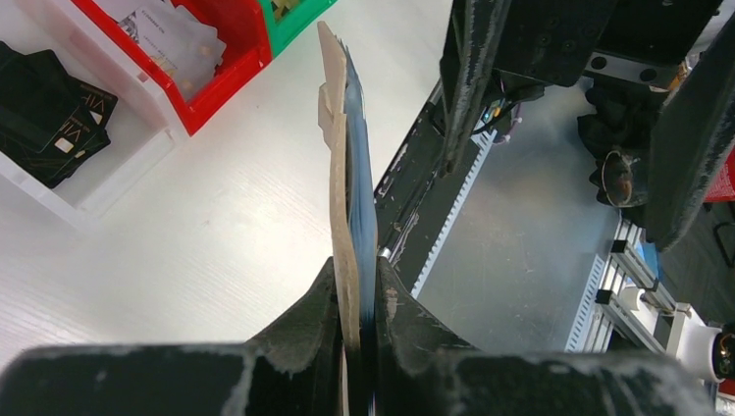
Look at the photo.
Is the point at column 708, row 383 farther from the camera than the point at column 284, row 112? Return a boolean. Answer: True
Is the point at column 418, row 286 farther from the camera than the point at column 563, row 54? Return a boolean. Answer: True
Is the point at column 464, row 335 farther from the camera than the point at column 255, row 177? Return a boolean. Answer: True
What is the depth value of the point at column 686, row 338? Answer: 35.0 inches
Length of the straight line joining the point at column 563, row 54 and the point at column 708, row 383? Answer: 40.6 inches
